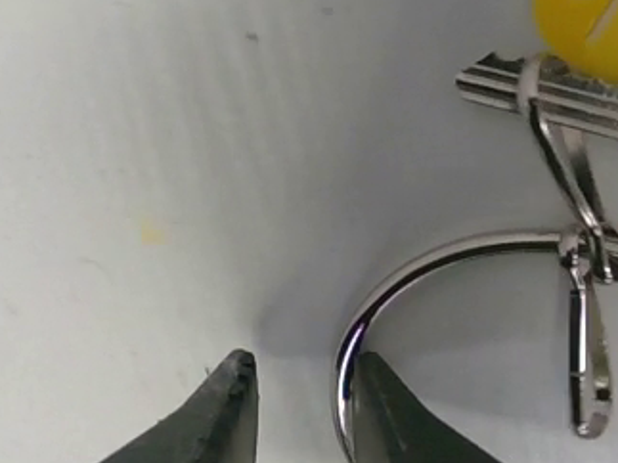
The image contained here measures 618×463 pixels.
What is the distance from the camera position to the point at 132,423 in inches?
7.05

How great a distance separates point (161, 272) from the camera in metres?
0.158

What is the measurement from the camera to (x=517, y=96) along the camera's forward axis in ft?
0.393

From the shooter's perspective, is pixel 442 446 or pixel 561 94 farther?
pixel 561 94

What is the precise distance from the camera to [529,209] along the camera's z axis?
12.6cm

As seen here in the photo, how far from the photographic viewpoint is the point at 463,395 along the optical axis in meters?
0.144

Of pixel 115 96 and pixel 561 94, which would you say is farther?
pixel 115 96

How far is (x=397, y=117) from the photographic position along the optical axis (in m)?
0.128

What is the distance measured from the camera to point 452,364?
142 millimetres

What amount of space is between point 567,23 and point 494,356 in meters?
0.060

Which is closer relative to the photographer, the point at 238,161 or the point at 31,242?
the point at 238,161

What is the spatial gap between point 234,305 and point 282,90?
0.153ft

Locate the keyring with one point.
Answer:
(374,295)

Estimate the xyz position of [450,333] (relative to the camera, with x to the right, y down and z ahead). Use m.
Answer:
(0.027, 0.019, 0.140)

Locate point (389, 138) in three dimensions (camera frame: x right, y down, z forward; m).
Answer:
(0.014, -0.016, 0.130)

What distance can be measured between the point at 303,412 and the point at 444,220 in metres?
0.055

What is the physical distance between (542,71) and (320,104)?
0.123ft

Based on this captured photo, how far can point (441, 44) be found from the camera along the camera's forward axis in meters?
0.121
